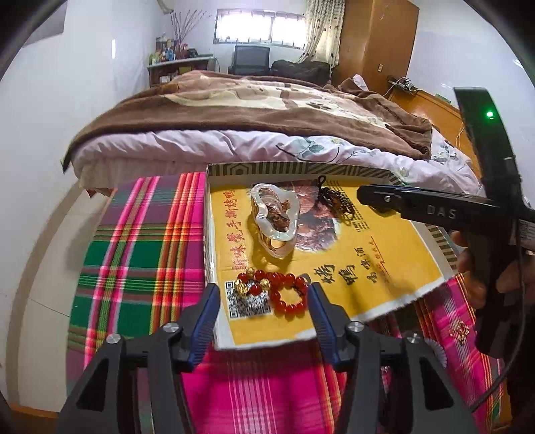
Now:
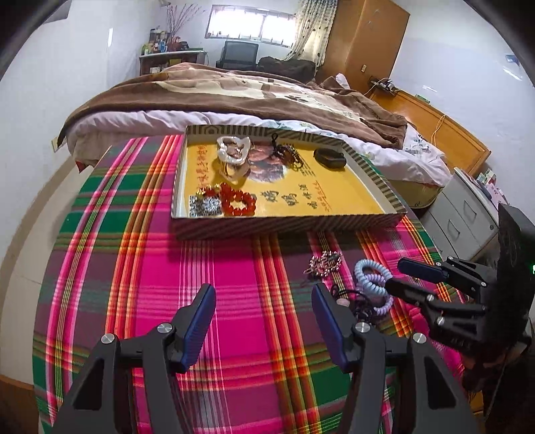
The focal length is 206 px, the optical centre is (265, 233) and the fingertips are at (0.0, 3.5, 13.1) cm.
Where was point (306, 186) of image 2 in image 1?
[363, 249]
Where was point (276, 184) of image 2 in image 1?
[329, 252]
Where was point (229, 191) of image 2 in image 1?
[277, 280]
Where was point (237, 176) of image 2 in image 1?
[285, 251]
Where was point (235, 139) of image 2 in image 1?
[275, 189]
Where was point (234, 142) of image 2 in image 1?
[274, 193]
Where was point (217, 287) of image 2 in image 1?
[275, 404]
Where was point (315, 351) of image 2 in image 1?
out of view
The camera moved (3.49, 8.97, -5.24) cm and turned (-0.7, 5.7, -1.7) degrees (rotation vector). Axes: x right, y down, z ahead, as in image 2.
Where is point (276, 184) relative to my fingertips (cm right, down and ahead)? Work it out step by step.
In image 1: (329, 252)
Lens distortion: small
Corrected for the turn = (329, 252) rotated by (0.7, -5.7, 1.7) degrees = (307, 251)
Shift in y = 251 - 184 = 67 px
Pixels from centre = 251 - 233 = 18 px
Depth = (focal length × move down - pixels from centre × move ahead) / shift = (206 × 8.97 - 18 × (-5.24)) / 67 = (1847.82 - (-94.32)) / 67 = 1942.14 / 67 = 29.0 cm
Right of the camera ≈ 1.6 cm
Down from the camera ≈ -7.1 cm
Offset = (right, down, depth) - fingertips = (1.6, -7.1, 29.0) - (0.0, 3.5, 13.1) = (1.6, -10.6, 15.9) cm
Between the fingers? no
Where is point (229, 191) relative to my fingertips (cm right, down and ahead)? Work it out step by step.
In image 1: (277, 280)
Lens distortion: small
Corrected for the turn = (277, 280) rotated by (0.7, -5.7, 1.7) degrees = (255, 277)
Shift in y = 277 - 191 = 86 px
Pixels from centre = 277 - 233 = 44 px
Depth = (focal length × move down - pixels from centre × move ahead) / shift = (206 × 8.97 - 44 × (-5.24)) / 86 = (1847.82 - (-230.56)) / 86 = 2078.38 / 86 = 24.2 cm
Right of the camera ≈ -4.3 cm
Down from the camera ≈ -5.1 cm
Offset = (right, down, depth) - fingertips = (-4.3, -5.1, 24.2) - (0.0, 3.5, 13.1) = (-4.3, -8.6, 11.1) cm
Between the fingers? no
